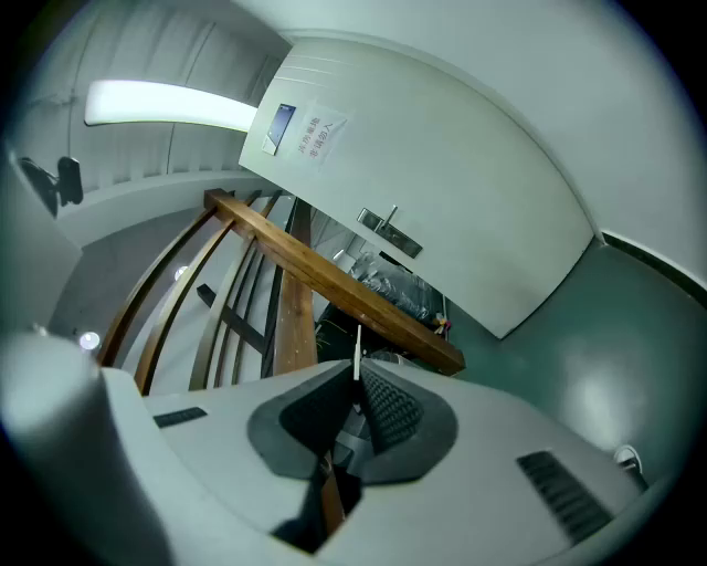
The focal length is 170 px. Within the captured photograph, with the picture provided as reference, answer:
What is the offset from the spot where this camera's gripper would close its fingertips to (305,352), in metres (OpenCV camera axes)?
(-0.234, 0.292, 0.652)

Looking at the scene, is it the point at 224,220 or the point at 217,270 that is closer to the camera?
the point at 224,220

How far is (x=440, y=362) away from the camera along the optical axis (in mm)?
1048

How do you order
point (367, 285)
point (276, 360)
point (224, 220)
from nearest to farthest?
point (276, 360), point (224, 220), point (367, 285)

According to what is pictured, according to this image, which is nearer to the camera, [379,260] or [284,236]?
[284,236]

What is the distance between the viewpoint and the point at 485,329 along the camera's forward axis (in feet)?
3.473

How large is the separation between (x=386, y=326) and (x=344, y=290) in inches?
14.03

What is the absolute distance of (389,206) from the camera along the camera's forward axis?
74.6 centimetres

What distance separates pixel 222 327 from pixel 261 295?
76.6 cm

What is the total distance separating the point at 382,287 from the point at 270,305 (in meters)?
1.748

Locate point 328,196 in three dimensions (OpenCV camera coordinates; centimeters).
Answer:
(-13.6, -43.7, 80.1)

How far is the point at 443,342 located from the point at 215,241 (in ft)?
5.370

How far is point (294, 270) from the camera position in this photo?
105.0cm

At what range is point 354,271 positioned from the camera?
1626mm

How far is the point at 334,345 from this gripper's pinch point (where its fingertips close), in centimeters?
137.2

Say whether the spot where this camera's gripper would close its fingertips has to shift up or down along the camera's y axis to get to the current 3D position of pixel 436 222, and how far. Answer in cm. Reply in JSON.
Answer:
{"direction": "up", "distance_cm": 32.8}

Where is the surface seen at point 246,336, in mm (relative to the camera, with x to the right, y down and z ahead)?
(-1374, 706, 1850)

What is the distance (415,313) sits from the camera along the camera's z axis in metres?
1.555

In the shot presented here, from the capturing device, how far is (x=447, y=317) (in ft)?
5.179

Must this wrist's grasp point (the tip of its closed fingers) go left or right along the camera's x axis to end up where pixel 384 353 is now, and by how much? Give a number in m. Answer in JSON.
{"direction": "right", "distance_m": 0.154}

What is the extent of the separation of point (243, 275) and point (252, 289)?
0.293 meters

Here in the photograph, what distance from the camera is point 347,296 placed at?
3.345ft

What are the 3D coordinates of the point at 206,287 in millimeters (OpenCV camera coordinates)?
(-2050, 95, 1849)

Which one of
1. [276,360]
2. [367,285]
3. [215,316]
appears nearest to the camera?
[215,316]

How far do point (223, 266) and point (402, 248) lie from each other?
2.723 m

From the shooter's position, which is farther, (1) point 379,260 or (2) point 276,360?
(1) point 379,260

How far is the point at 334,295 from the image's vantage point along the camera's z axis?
1044 millimetres
